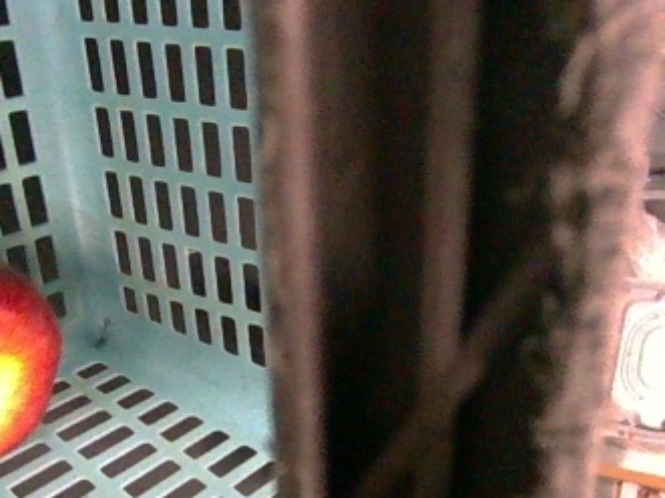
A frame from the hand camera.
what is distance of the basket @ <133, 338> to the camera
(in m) The camera is 0.351 m from the basket @ <133, 338>.
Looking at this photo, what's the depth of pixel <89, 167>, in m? Roughly 0.332 m.
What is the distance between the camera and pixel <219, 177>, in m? That's 0.295 m.
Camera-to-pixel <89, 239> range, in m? Around 0.344 m.
